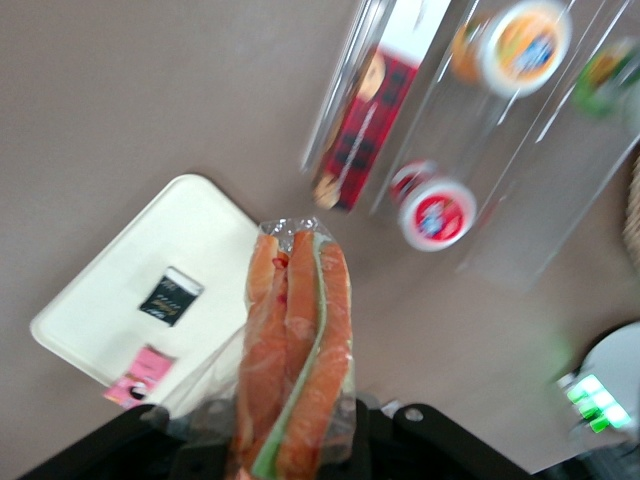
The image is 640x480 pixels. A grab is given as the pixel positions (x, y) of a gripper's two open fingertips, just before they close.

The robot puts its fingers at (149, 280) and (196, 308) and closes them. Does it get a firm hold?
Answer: Yes

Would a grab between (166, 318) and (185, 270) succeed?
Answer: Yes

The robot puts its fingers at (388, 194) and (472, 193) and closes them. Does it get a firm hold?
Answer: Yes

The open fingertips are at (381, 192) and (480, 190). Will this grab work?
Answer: Yes

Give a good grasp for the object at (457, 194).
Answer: [[390, 229], [470, 177]]

